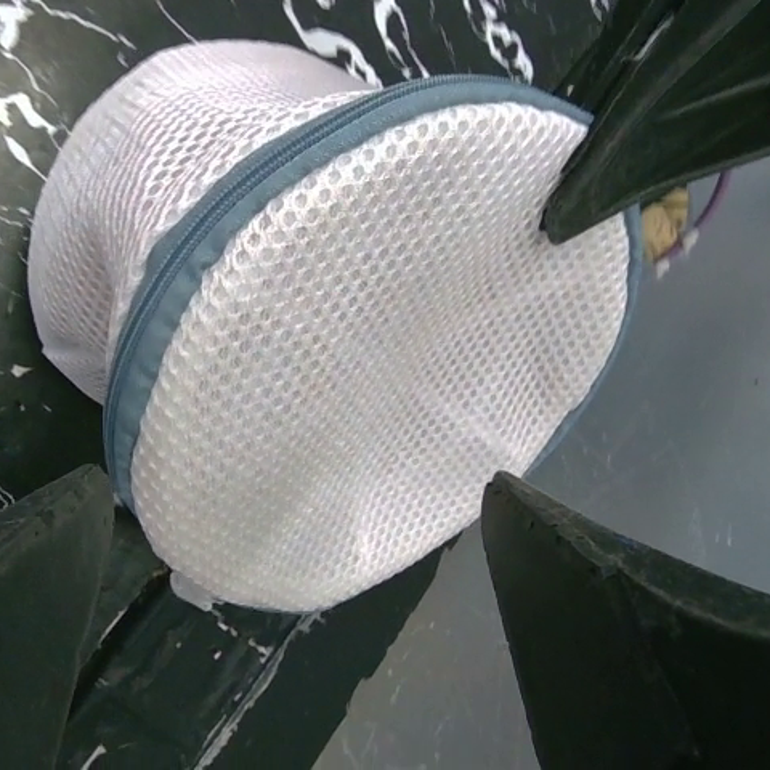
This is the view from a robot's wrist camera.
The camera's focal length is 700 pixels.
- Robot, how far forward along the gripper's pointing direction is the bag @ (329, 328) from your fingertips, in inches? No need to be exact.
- Approx. 1 in.
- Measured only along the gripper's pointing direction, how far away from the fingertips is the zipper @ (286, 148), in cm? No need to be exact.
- Approx. 4 cm.
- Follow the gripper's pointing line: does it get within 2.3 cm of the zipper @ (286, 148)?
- No.
